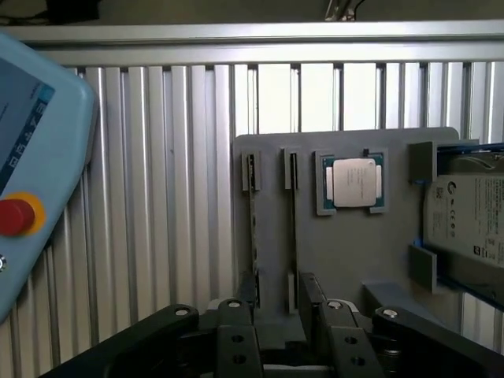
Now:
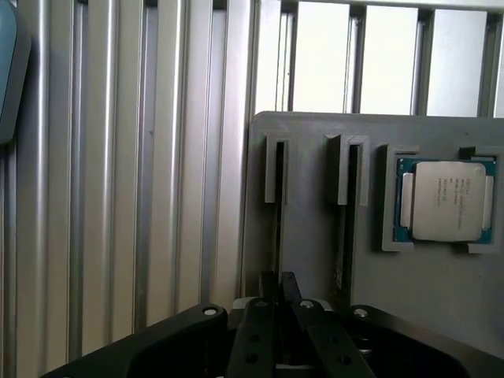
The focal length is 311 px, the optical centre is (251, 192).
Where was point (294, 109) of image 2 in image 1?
[260, 131]
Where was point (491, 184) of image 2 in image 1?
[379, 170]
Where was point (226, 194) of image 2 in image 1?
[221, 186]
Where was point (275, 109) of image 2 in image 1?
[248, 131]
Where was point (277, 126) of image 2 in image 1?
[249, 144]
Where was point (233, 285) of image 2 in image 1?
[229, 243]
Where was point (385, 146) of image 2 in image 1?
[314, 152]
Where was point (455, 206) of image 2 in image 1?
[358, 185]
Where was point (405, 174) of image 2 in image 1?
[327, 168]
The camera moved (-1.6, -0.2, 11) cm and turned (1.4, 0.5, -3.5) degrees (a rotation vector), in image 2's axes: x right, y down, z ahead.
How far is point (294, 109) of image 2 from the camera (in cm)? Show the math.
Match in image 1: (260, 131)
Lens distortion: small
Without the rotation = (260, 131) rotated by (-1.4, -0.5, 3.5) degrees = (261, 139)
Parallax in x = 261 - 294 = -33 px
Pixels from centre = 261 - 251 = 10 px
Depth = (focal length * move right - pixels from centre * move ahead) / parallax = (311 * (-1.6) - 10 * 11) / (-33) = (-497.6 - 110) / (-33) = -607.6 / (-33) = 18.4 cm
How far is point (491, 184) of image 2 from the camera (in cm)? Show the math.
Match in image 1: (379, 170)
Lens distortion: small
Without the rotation = (379, 170) rotated by (-1.4, -0.5, 3.5) degrees = (377, 185)
Parallax in x = 377 - 491 = -114 px
Pixels from centre = 377 - 251 = 126 px
Depth = (focal length * move right - pixels from centre * move ahead) / parallax = (311 * (-1.6) - 126 * 11) / (-114) = (-497.6 - 1386) / (-114) = -1883.6 / (-114) = 16.5 cm
